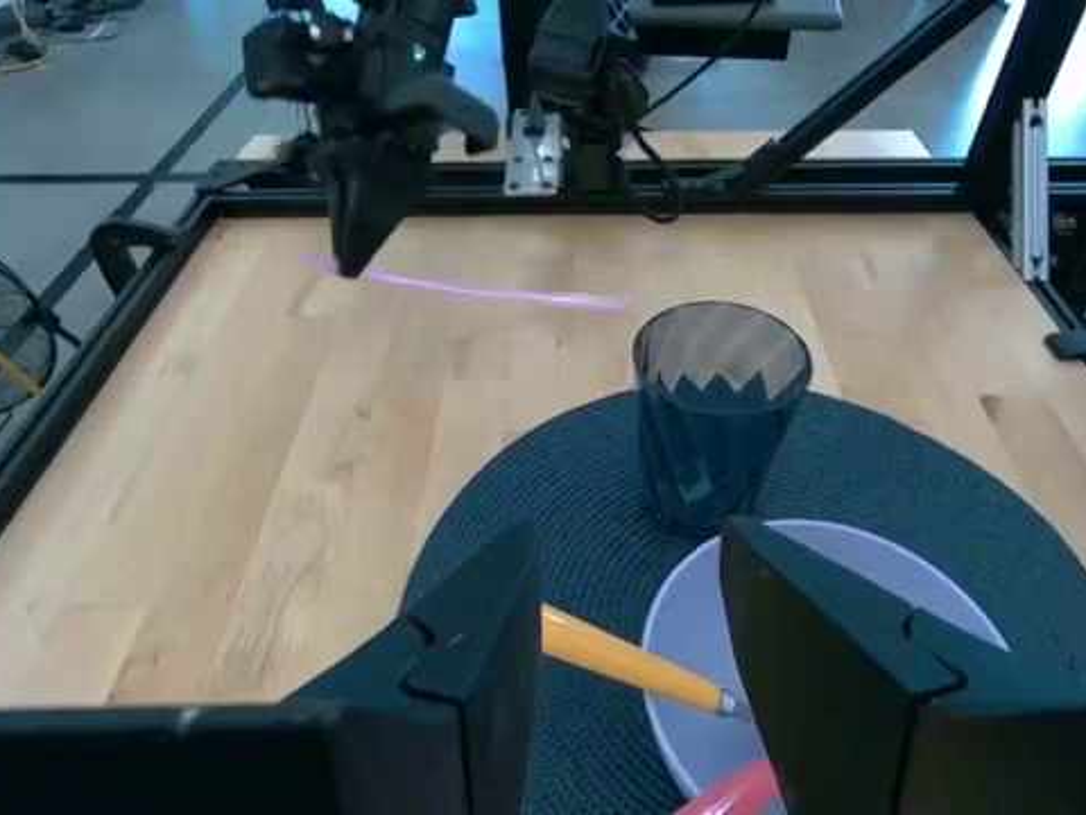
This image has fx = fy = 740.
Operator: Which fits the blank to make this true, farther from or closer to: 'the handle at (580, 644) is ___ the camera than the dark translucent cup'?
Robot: closer to
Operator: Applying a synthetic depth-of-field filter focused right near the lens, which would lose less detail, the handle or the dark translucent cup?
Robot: the handle
